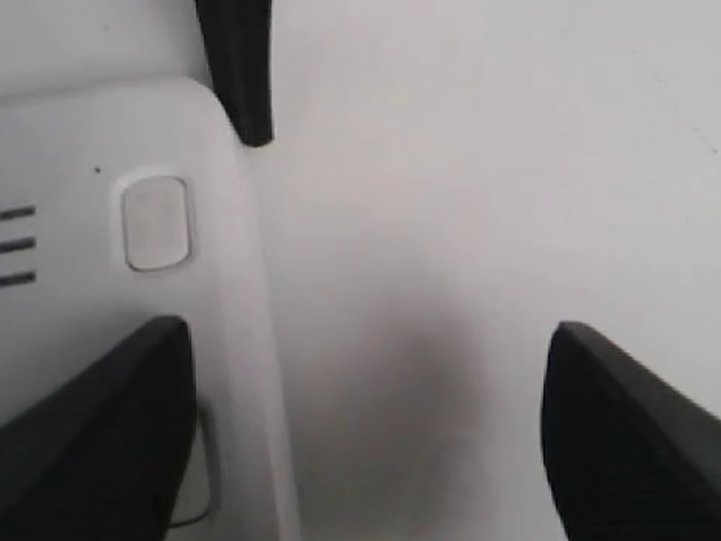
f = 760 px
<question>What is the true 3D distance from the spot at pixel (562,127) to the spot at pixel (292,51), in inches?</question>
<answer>Roughly 2.3 inches</answer>
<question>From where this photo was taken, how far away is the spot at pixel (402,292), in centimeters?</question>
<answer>Roughly 14.6 centimeters</answer>
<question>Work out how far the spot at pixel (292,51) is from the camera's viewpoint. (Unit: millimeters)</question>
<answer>Roughly 158 millimeters</answer>
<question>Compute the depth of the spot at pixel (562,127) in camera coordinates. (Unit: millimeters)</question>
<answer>Roughly 154 millimeters</answer>
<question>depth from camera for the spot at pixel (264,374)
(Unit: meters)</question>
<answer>Roughly 0.120 meters</answer>
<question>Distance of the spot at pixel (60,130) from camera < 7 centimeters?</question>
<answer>No</answer>
